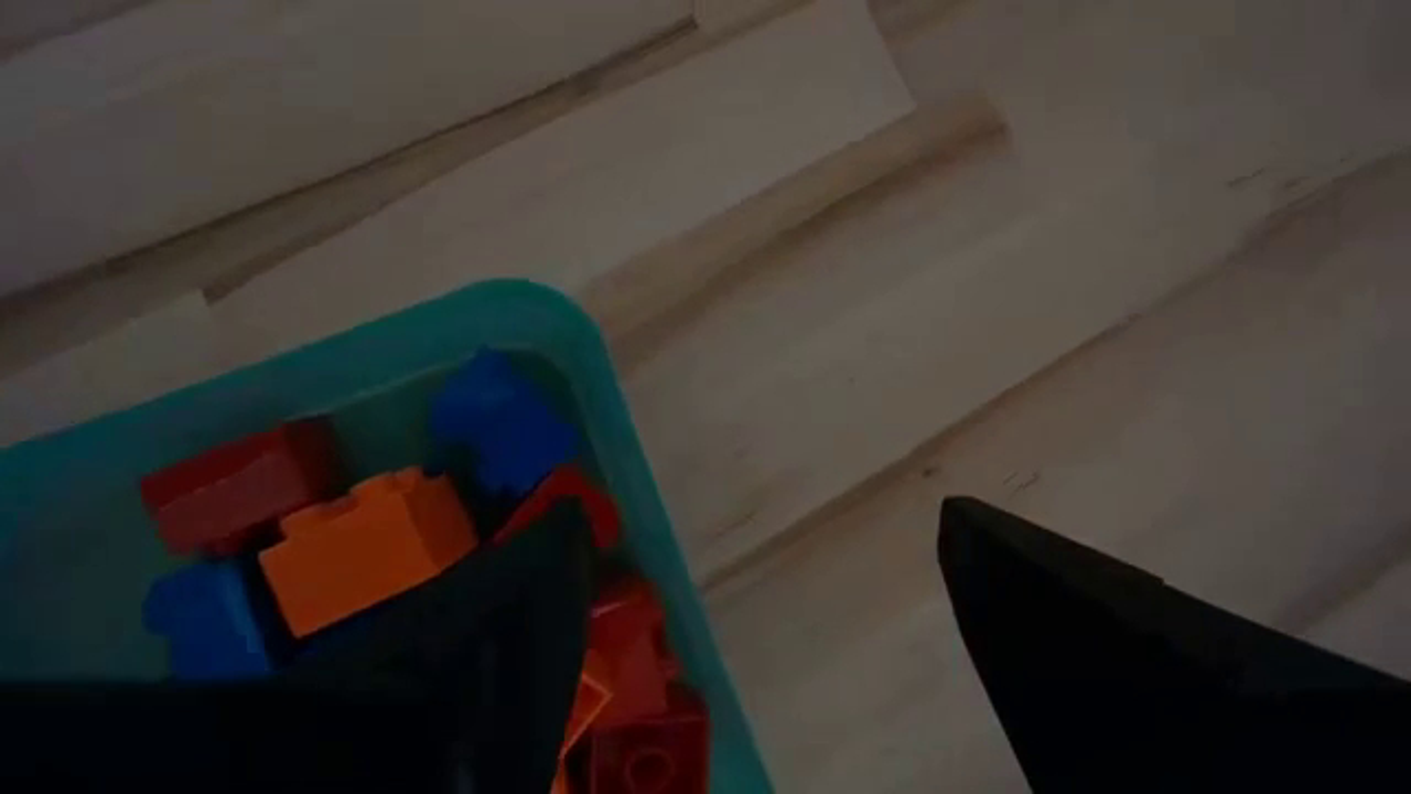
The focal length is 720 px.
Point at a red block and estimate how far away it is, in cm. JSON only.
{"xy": [232, 488], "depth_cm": 15.8}
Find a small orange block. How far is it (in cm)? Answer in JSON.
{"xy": [380, 539], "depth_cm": 14.4}
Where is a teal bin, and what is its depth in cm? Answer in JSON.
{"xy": [84, 559], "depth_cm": 16.9}
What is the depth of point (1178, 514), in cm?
24.9
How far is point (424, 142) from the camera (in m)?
0.19
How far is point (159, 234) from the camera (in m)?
0.18
